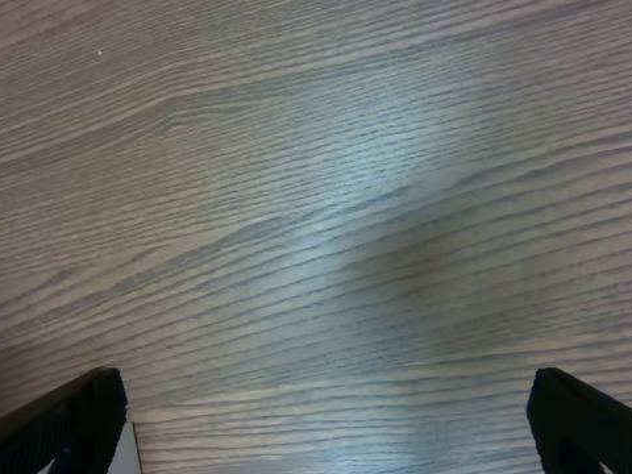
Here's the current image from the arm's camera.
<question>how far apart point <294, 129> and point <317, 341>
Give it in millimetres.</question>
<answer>148 millimeters</answer>
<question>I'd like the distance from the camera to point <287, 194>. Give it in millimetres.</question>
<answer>297 millimeters</answer>
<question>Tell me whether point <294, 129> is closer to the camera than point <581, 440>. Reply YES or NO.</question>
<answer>NO</answer>
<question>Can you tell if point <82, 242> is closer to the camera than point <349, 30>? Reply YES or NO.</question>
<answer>NO</answer>
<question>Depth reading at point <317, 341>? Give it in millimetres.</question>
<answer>303 millimeters</answer>
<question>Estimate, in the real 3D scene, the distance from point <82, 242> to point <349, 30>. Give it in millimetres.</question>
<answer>251 millimeters</answer>
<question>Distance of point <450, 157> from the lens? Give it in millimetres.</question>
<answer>275 millimeters</answer>
